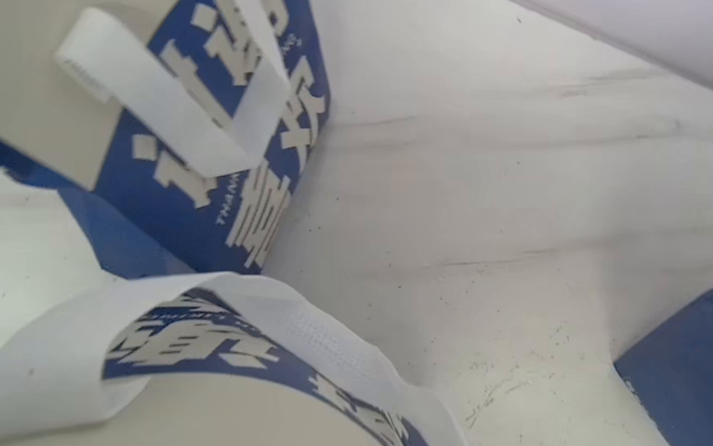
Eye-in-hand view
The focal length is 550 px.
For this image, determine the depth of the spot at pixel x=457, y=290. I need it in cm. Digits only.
42.7
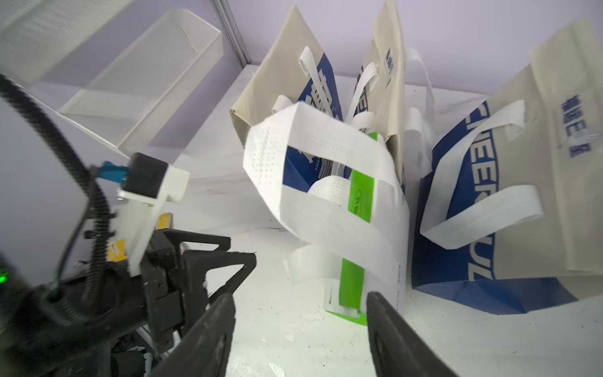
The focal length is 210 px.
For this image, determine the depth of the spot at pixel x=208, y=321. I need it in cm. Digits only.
7.5
